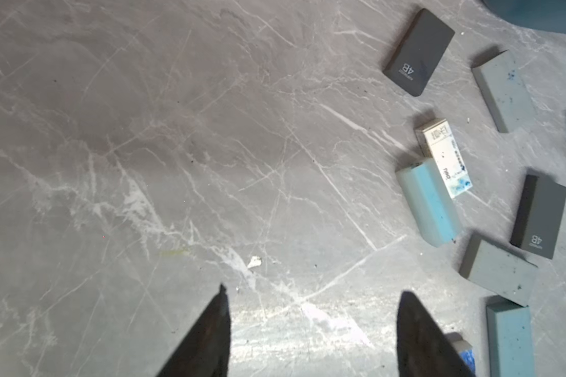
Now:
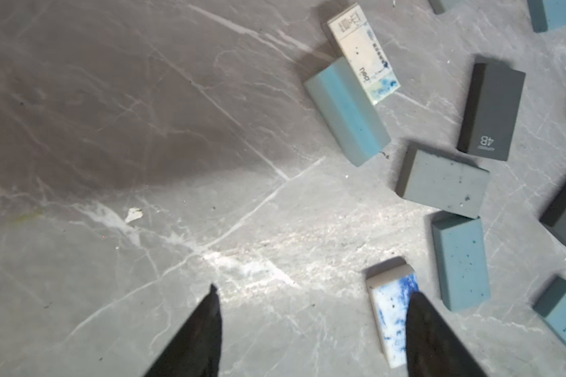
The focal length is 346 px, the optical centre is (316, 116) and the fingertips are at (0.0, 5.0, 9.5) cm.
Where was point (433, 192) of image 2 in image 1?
[492, 277]
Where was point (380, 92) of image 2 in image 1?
[457, 189]
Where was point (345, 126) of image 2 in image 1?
[429, 213]
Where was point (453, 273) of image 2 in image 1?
[505, 354]
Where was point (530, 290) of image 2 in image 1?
out of view
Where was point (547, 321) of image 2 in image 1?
out of view
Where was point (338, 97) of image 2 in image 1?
[426, 189]
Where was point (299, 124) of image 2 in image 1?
[389, 205]
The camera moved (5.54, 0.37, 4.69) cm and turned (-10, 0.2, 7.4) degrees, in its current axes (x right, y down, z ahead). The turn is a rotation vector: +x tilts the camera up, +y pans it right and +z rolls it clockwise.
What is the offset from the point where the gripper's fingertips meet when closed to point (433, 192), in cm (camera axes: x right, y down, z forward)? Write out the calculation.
Same point in image 1: (492, 277)
Lens distortion: small
With the camera's turn undone = (492, 277) rotated by (10, -0.2, -7.4) degrees = (495, 186)
Parallax in x = 495 − 433 = 62 px
Pixels from centre = 495 − 316 = 179 px
Depth = (focal length × move right − pixels from centre × move ahead) / parallax = (346 × 5.54 − 179 × 4.69) / 62 = (1916.84 − 839.51) / 62 = 1077.33 / 62 = 17.4 cm
Right of the camera ≈ 5.9 cm
Down from the camera ≈ 3.6 cm
Offset = (right, down, depth) − fingertips = (5.9, 3.6, 17.4) − (0.0, 5.0, 9.5) = (5.9, -1.4, 7.9) cm
Between the fingers? no
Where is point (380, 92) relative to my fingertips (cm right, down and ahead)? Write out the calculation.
Same point in image 1: (457, 189)
Lens distortion: small
With the camera's turn undone = (457, 189) rotated by (10, -0.2, -7.4) degrees = (457, 109)
Parallax in x = 457 − 380 = 77 px
Pixels from centre = 457 − 316 = 141 px
Depth = (focal length × move right − pixels from centre × move ahead) / parallax = (346 × 5.54 − 141 × 4.69) / 77 = (1916.84 − 661.29) / 77 = 1255.55 / 77 = 16.3 cm
Right of the camera = (x − centre x) × depth / focal length = (380 − 316) × 16.3 / 346 = 3.0 cm
Down from the camera = (y − centre y) × depth / focal length = (92 − 116) × 16.3 / 346 = -1.1 cm
Offset = (right, down, depth) − fingertips = (3.0, -1.1, 16.3) − (0.0, 5.0, 9.5) = (3.0, -6.1, 6.8) cm
Between the fingers? no
